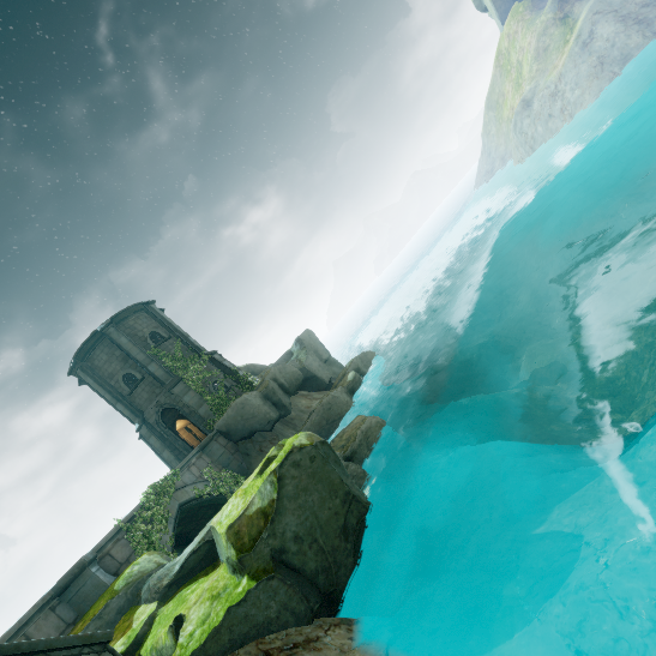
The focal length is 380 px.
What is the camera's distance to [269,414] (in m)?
22.5

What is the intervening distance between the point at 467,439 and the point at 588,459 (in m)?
6.45

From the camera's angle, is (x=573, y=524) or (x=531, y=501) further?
(x=531, y=501)

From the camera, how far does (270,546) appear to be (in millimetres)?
7809

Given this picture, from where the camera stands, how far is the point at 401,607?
7436mm

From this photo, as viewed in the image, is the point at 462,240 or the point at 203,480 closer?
the point at 203,480

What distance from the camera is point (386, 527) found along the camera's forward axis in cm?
1087

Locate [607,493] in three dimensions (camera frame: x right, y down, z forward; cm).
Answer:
(459, 271, 629)

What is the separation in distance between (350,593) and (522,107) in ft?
134

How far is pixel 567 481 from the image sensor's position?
7249 mm

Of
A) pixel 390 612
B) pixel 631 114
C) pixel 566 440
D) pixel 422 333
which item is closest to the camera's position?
pixel 390 612

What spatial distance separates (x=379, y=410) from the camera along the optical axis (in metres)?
23.8

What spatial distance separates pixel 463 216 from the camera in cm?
6424

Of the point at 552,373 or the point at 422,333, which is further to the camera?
the point at 422,333

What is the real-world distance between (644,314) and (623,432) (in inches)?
257

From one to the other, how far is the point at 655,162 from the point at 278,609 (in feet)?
93.1

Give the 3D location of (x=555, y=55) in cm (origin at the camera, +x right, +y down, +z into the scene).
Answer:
(1950, -2332, 3154)

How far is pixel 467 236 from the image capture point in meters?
59.7

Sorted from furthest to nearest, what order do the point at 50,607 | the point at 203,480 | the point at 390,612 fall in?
the point at 203,480, the point at 50,607, the point at 390,612

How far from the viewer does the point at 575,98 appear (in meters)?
28.0

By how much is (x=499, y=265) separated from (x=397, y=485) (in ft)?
99.7

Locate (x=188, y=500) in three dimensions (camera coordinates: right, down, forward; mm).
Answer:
(-5930, 7346, 16822)

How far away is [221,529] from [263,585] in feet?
5.30
